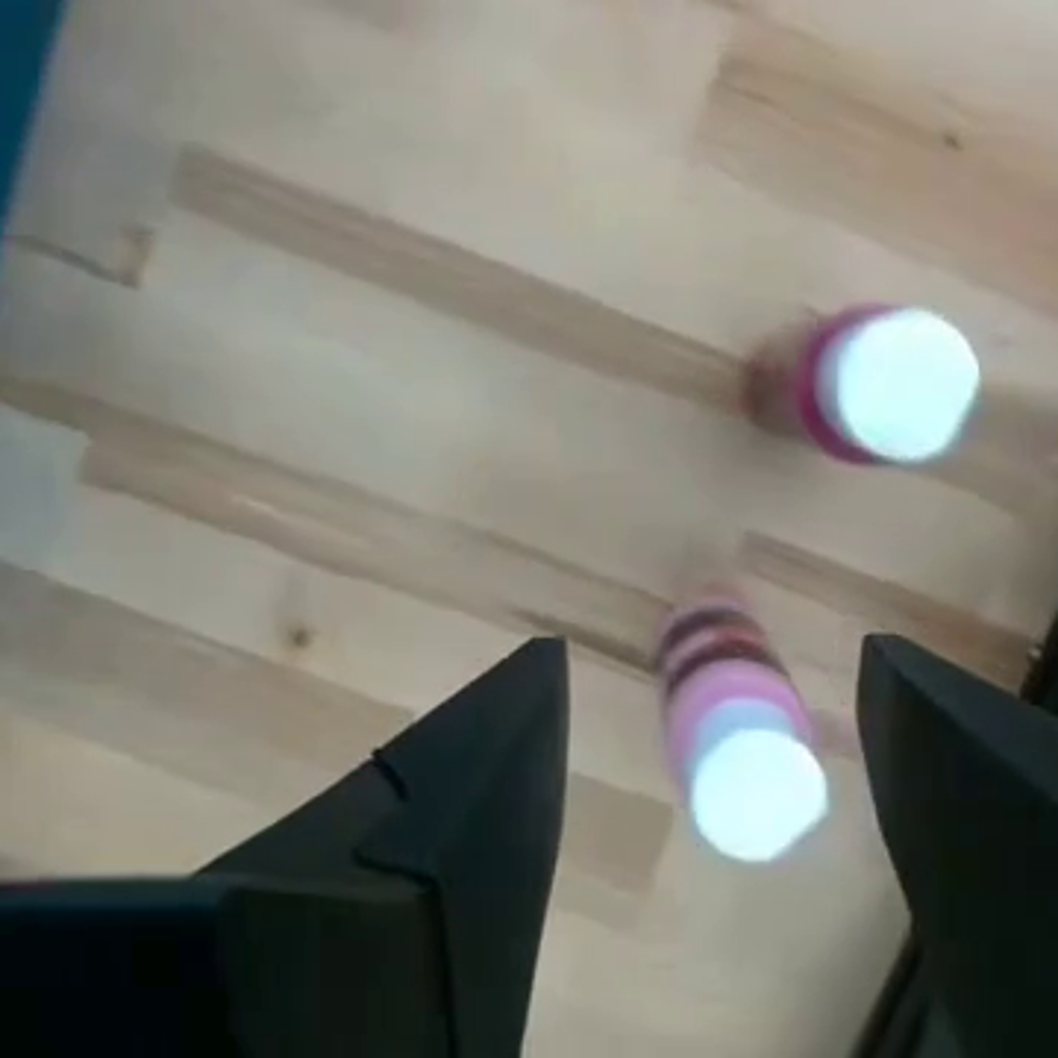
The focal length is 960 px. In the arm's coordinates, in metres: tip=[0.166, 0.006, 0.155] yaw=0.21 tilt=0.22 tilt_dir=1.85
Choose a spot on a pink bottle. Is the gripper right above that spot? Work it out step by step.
Pink bottle: at (745, 762)
Going straight down, the gripper lands at: (693, 500)
Offset right in the picture ≈ 0.007 m
Offset up in the picture ≈ -0.038 m
Picture right, in the arm's axes = (cos(yaw), sin(yaw)) = (cos(0.21), sin(0.21)) = (0.978, 0.208)
Picture up, in the arm's axes = (-sin(yaw), cos(yaw)) = (-0.208, 0.978)
Move = offset right × picture right + offset up × picture up = 0.007 × (0.978, 0.208) + (-0.038) × (-0.208, 0.978) = (0.015, -0.036) m
Target = tip + move = (0.166, 0.006) + (0.015, -0.036) = (0.181, -0.030) m
Length of the move = √(0.015² + (-0.036)²) = 0.039 m
Lined up (within 0.02 m)? 0.039 ≥ 0.02, so no
